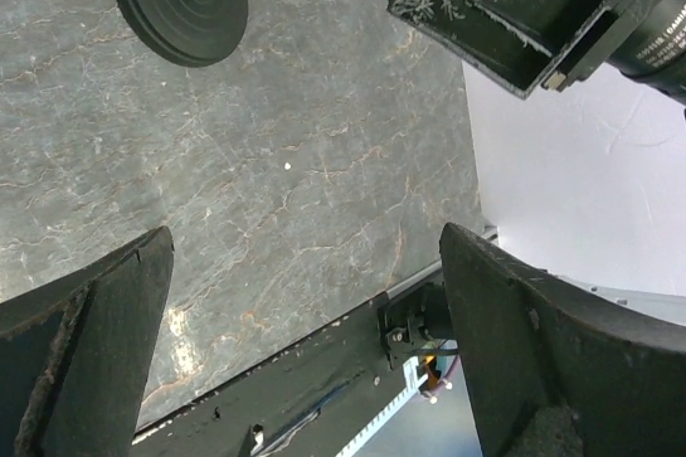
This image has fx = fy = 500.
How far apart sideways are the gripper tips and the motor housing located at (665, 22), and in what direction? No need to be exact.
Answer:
17 cm to the right
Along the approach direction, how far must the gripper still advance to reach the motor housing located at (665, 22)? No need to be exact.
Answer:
12 cm
